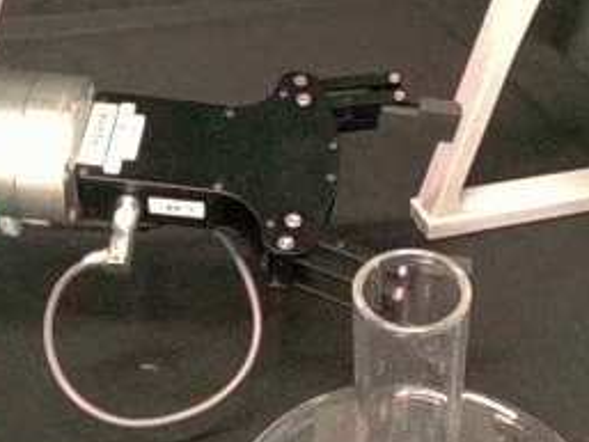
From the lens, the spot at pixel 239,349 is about 42.5cm away.
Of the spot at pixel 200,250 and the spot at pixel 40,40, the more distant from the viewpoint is the spot at pixel 40,40.
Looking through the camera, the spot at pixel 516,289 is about 47.1cm away.
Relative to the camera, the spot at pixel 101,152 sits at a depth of 33.5cm.
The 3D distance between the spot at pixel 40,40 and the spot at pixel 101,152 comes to 39.9cm.
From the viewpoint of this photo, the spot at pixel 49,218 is 34.2cm away.
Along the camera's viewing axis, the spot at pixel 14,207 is 33.8cm out.
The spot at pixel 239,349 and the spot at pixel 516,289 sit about 15.0cm from each other.
